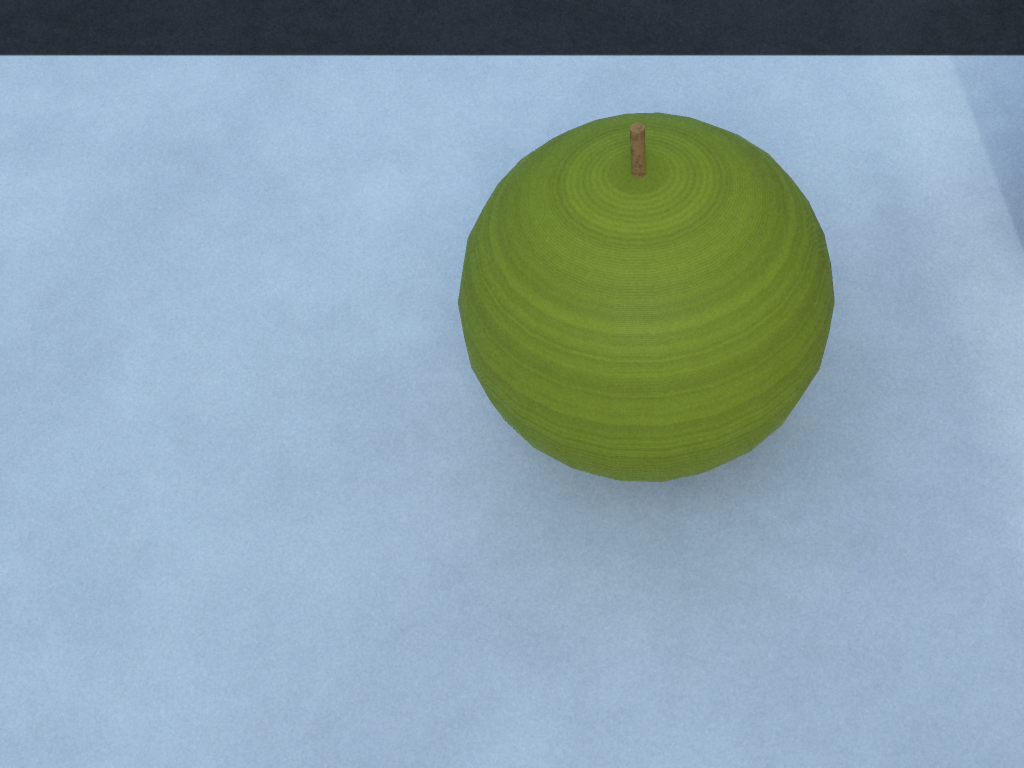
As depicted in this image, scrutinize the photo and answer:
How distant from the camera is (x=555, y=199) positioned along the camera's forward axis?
19.7 centimetres

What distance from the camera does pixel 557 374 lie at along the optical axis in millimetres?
195

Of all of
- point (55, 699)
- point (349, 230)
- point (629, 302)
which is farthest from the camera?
point (349, 230)

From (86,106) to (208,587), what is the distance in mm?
173

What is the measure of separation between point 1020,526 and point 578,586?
0.287 feet

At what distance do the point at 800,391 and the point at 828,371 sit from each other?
0.044 meters

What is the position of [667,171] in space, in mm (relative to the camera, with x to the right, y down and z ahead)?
(27, -37, 195)

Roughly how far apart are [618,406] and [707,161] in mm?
46

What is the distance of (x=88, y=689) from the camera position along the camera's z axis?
0.730ft

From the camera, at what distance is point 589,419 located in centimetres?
19.8

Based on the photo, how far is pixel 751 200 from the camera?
19.5 centimetres

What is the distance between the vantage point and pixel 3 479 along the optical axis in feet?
0.839

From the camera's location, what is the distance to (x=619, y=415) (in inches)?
7.67

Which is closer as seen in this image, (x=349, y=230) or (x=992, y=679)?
(x=992, y=679)

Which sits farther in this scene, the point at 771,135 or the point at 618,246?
the point at 771,135

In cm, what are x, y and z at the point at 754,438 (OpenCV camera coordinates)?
(4.5, 1.0, 20.7)

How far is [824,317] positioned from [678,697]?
0.245 ft

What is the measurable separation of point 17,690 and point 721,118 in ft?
0.711

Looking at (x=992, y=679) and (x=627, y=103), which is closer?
(x=992, y=679)

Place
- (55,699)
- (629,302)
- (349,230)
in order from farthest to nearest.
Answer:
1. (349,230)
2. (55,699)
3. (629,302)

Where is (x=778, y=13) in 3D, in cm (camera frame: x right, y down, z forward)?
(38.7, -53.8, 163.4)

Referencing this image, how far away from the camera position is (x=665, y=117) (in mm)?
211

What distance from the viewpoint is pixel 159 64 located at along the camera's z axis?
343 millimetres
